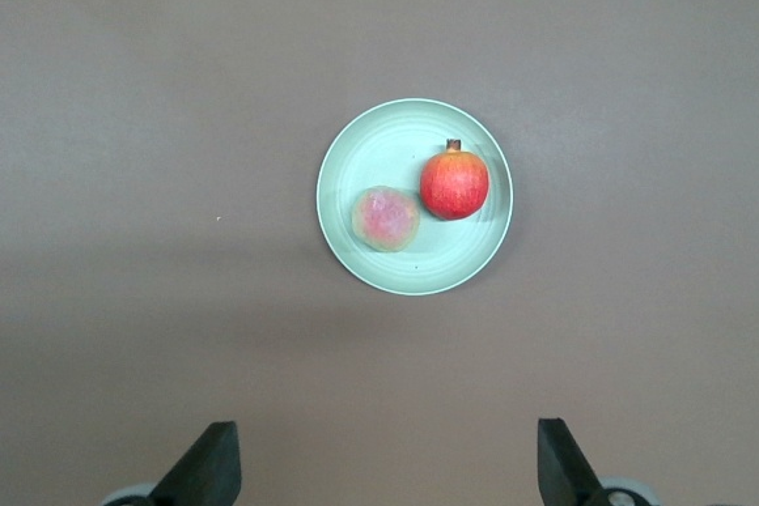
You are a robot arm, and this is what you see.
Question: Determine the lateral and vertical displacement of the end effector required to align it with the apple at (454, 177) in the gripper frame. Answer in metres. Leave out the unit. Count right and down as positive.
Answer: 0.049, -0.088

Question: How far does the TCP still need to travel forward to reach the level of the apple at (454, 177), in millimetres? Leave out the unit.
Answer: 380

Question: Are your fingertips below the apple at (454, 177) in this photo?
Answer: yes

